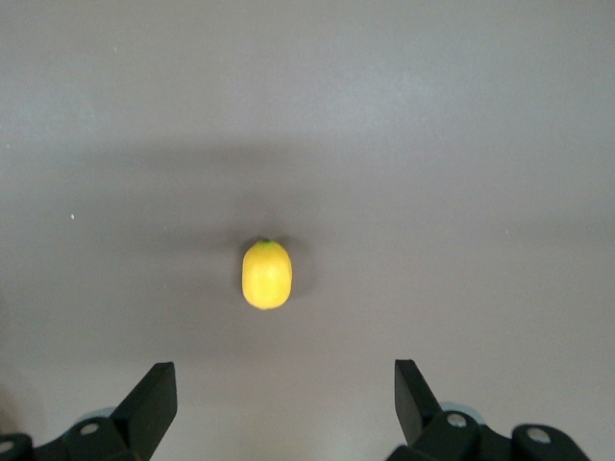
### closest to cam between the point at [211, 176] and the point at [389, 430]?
the point at [211, 176]

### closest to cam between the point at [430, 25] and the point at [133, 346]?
the point at [430, 25]

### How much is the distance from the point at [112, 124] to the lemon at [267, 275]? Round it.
about 10in

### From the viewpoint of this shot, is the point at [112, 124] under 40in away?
yes

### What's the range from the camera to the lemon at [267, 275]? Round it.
about 17in

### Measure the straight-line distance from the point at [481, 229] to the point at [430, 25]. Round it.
about 10in

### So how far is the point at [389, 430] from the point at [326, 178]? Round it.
about 16in

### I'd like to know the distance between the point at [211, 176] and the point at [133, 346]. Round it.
about 11in

